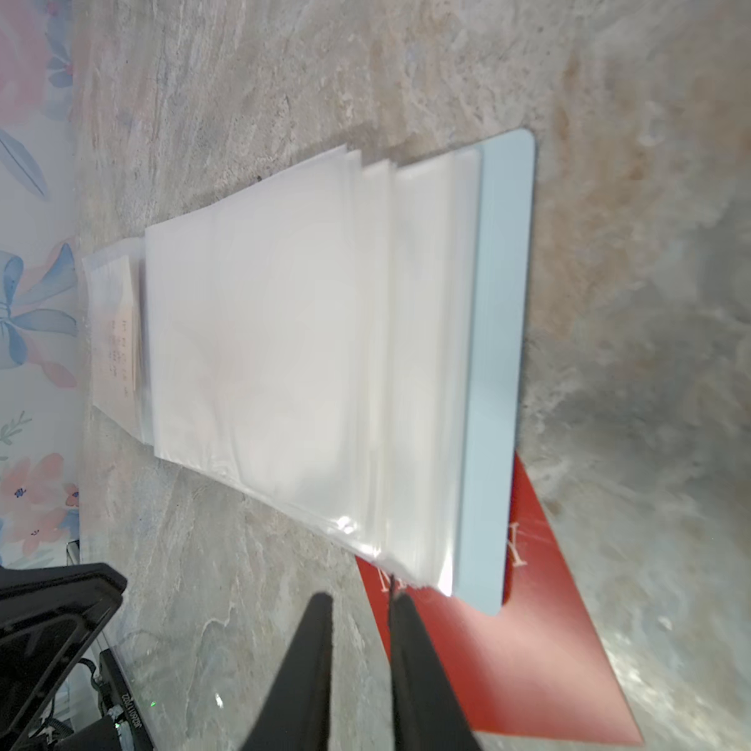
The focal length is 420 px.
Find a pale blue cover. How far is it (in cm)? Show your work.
Position in the image: (499, 358)
Endpoints: (468, 370), (520, 372)
Size in pixels = √((520 - 468)² + (372 - 370)²) = 52 px
Actual size ≈ 1.7 cm
Depth = focal length × actual size / size in pixels = 420 × 1.7 / 52 = 13.7 cm
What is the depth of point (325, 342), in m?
0.192
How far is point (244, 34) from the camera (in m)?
0.232
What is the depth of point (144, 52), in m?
0.327
